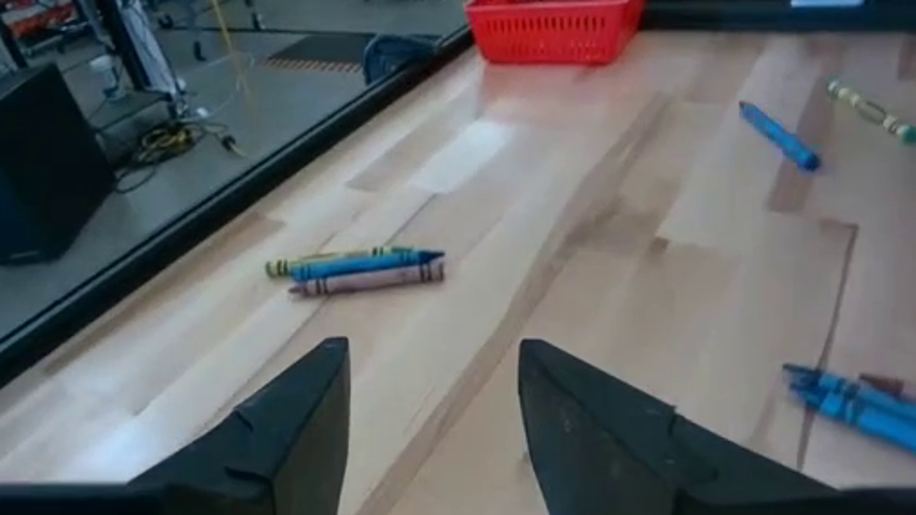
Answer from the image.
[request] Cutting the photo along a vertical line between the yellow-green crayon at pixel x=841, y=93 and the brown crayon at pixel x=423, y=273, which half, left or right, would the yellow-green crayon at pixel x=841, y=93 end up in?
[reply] right
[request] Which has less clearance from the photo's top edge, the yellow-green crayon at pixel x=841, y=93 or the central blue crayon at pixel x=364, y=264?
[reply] the yellow-green crayon
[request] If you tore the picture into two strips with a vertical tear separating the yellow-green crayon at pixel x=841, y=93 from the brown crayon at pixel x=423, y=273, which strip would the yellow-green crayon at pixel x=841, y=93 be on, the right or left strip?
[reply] right
